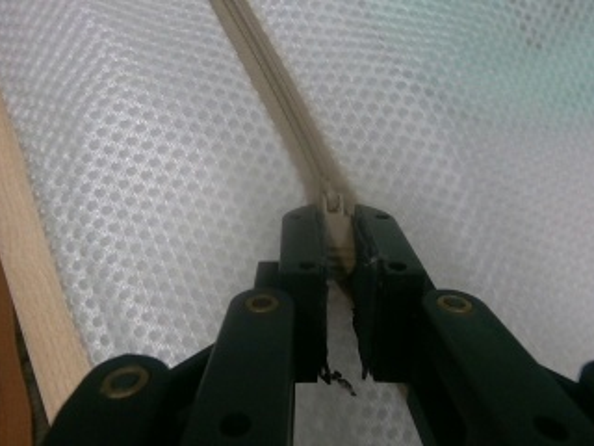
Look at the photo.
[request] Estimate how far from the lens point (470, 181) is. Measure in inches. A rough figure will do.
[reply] Approximately 5 inches.
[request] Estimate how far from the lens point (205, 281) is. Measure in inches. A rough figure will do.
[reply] Approximately 5 inches.
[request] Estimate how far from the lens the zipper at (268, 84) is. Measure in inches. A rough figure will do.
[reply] Approximately 5 inches.
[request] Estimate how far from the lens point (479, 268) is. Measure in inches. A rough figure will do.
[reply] Approximately 5 inches.
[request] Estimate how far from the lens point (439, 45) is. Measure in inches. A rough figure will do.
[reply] Approximately 6 inches.
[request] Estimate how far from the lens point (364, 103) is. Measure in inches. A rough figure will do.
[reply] Approximately 5 inches.
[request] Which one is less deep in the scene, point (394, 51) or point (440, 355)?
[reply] Point (440, 355) is closest.
